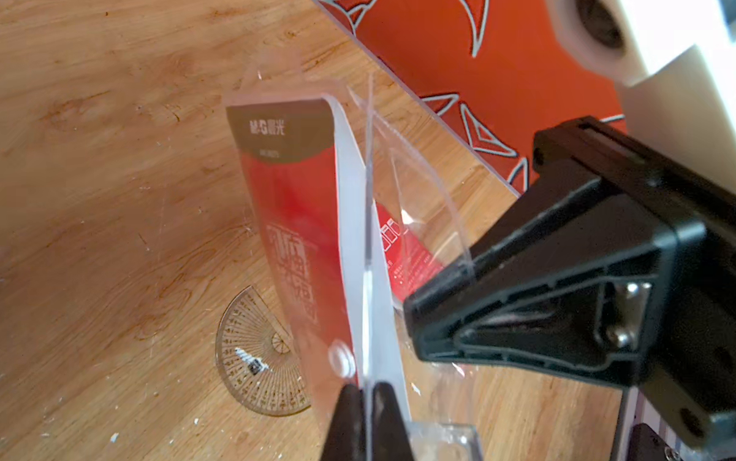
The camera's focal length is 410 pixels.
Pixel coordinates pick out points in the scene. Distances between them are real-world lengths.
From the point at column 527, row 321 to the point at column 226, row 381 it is 9.3 inches.
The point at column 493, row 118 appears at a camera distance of 23.5 inches.
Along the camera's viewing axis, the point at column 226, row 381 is 12.3 inches out.
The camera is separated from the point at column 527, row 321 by 6.1 inches.
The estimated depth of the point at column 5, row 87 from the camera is 13.4 inches.
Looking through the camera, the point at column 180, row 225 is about 13.8 inches away.
